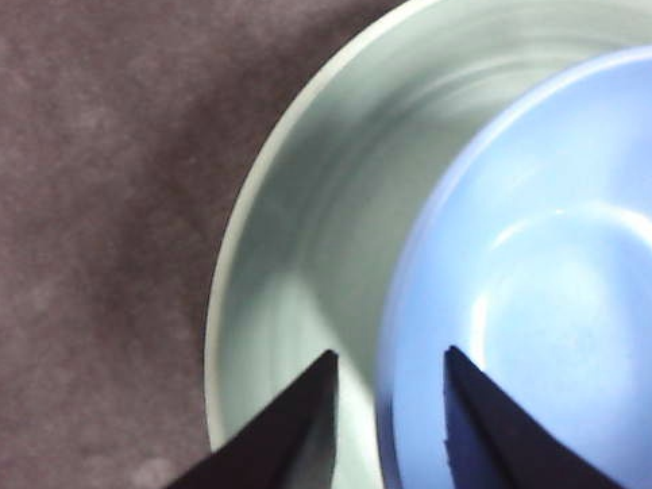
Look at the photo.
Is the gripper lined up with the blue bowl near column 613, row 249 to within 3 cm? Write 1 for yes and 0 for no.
0
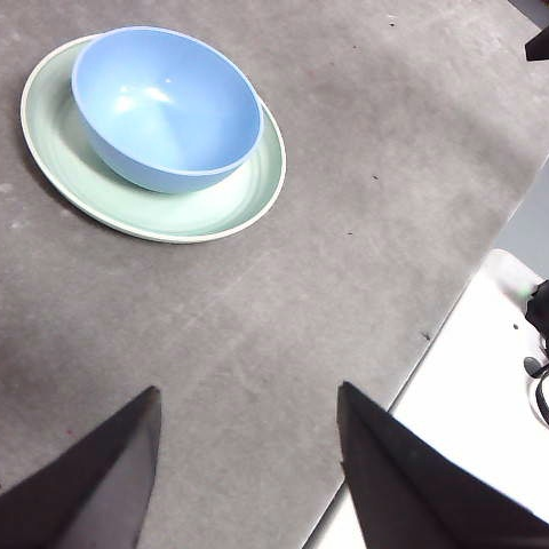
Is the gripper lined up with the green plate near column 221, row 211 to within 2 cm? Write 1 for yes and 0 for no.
0
